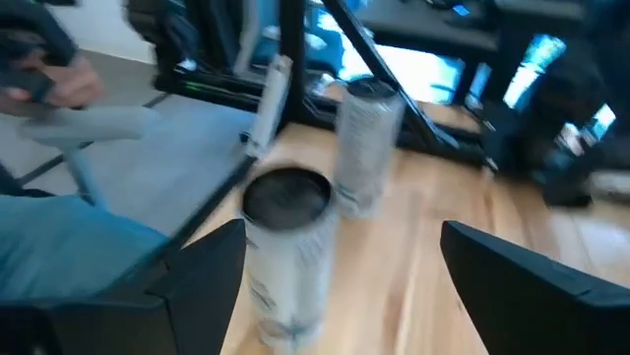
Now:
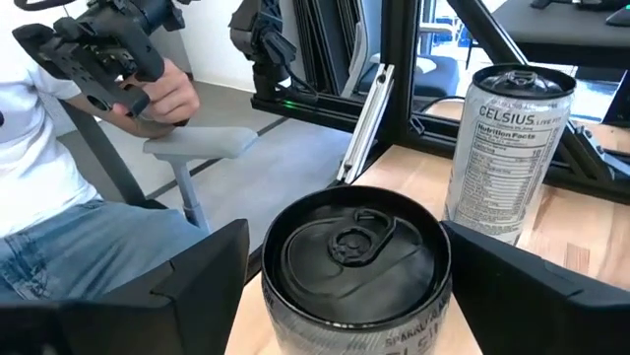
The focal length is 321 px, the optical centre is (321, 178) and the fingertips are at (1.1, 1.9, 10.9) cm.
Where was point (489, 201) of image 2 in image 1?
[360, 166]
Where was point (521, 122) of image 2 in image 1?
[373, 116]
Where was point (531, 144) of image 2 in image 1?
[380, 130]
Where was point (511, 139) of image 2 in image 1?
[369, 127]
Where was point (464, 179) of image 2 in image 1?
[344, 153]
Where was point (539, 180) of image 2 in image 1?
[390, 150]
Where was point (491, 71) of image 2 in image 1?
[357, 79]
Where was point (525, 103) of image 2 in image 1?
[375, 103]
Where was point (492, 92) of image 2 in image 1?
[357, 95]
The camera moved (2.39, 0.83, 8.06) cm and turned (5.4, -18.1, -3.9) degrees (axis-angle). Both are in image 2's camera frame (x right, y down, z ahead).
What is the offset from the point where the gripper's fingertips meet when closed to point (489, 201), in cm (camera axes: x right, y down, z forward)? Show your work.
In image 1: (360, 166)
Lens distortion: small, but the shift is too small to rely on once the turn is undone
Estimated depth ~ 21.3 cm
Right of the camera = (x - centre x) * depth / focal length = (489 - 321) * 21.3 / 321 = 11.1 cm
Down from the camera = (y - centre y) * depth / focal length = (201 - 178) * 21.3 / 321 = 1.5 cm
Offset = (right, down, depth) - fingertips = (11.1, 1.5, 21.3) - (1.1, 1.9, 10.9) = (10.0, -0.4, 10.4) cm
Is that point where the fingertips would close? no
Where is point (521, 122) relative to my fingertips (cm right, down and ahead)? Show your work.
In image 1: (373, 116)
Lens distortion: small, but the shift is too small to rely on once the turn is undone
Estimated depth ~ 17.6 cm
Right of the camera = (x - centre x) * depth / focal length = (521 - 321) * 17.6 / 321 = 11.0 cm
Down from the camera = (y - centre y) * depth / focal length = (122 - 178) * 17.6 / 321 = -3.1 cm
Offset = (right, down, depth) - fingertips = (11.0, -3.1, 17.6) - (1.1, 1.9, 10.9) = (9.9, -5.0, 6.7) cm
Is that point where the fingertips would close? no
